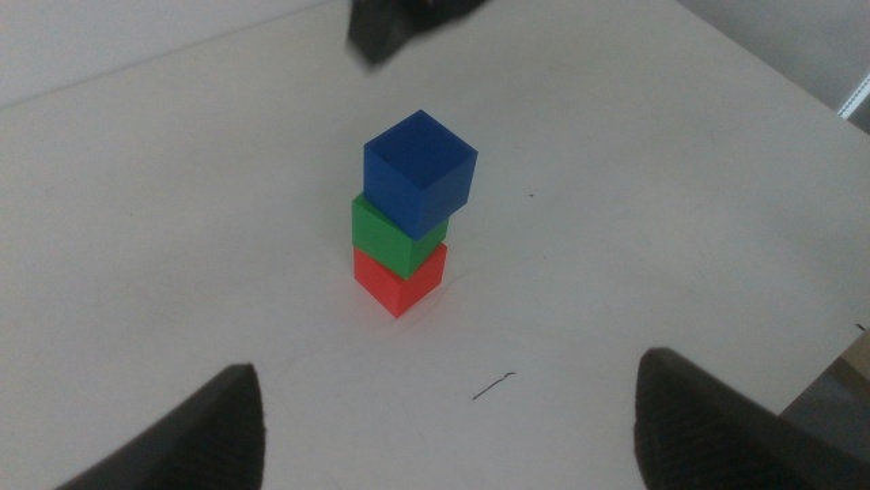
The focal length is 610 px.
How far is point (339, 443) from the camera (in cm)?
42.8
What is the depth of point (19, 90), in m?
0.57
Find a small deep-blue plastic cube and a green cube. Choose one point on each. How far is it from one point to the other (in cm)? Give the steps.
Small deep-blue plastic cube: at (418, 172), depth ≈ 37.3 cm
Green cube: at (400, 252), depth ≈ 42.1 cm
Difference across the image ≈ 5.1 cm
Depth difference = 42.1 - 37.3 = 4.8 cm
Distance = √(difference across the image² + depth difference²) = √(5.1² + 4.8²) = 7.0 cm
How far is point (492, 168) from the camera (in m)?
0.59
